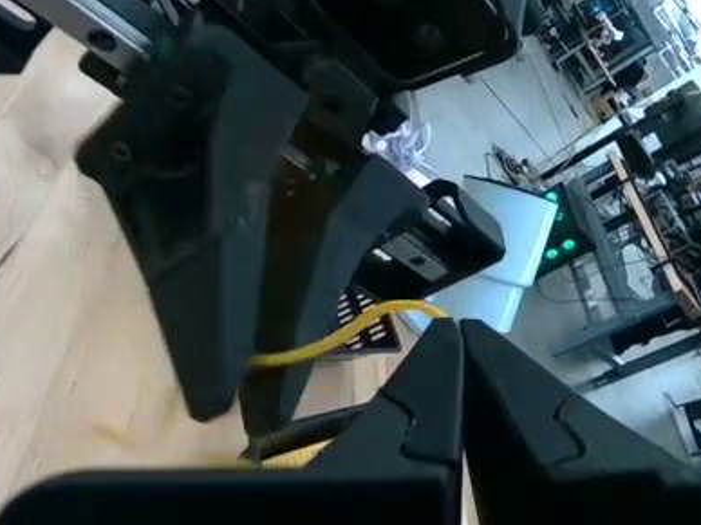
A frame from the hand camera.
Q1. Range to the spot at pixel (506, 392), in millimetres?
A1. The spot at pixel (506, 392) lies at roughly 74 millimetres from the camera.

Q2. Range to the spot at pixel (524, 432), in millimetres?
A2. The spot at pixel (524, 432) lies at roughly 65 millimetres from the camera.

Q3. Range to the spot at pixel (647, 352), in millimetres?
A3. The spot at pixel (647, 352) lies at roughly 3559 millimetres from the camera.

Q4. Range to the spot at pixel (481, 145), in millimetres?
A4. The spot at pixel (481, 145) lies at roughly 4052 millimetres from the camera.

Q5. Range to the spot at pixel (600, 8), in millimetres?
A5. The spot at pixel (600, 8) lies at roughly 5038 millimetres from the camera.

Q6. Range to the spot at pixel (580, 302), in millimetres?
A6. The spot at pixel (580, 302) lies at roughly 3789 millimetres from the camera.

